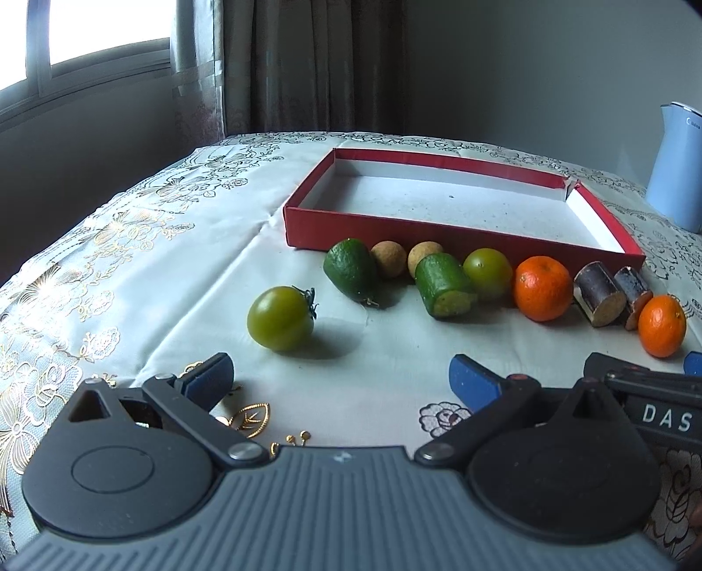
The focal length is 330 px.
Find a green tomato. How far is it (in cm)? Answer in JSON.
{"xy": [281, 318], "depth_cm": 15.4}
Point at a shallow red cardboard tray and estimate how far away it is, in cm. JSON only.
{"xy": [369, 195], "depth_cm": 33.4}
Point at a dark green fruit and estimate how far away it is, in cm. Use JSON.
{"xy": [349, 264], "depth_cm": 19.5}
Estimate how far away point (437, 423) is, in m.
0.13
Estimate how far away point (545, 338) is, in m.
0.17
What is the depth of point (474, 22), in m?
0.86
